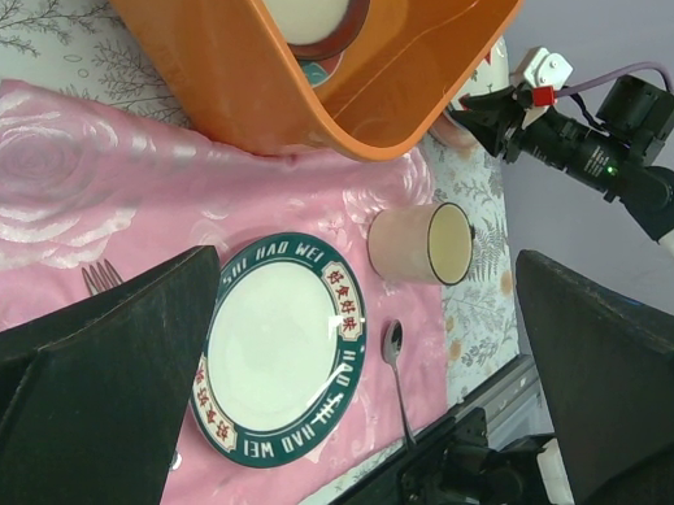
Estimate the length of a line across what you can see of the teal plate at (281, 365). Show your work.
Real size ≈ 19.9 cm
Edges: (255, 466), (312, 237)
Apparent size = √((312 − 255)² + (466 − 237)²) = 236 px
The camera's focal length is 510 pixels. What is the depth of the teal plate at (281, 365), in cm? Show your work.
Distance = focal length × real size / apparent size = 510 × 19.9 / 236 = 43.0 cm
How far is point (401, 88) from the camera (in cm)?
44.5
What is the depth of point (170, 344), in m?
0.12
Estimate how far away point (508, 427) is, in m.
0.80
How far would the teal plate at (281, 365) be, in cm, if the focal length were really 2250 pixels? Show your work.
Distance = focal length × real size / apparent size = 2250 × 19.9 / 236 = 189.7 cm
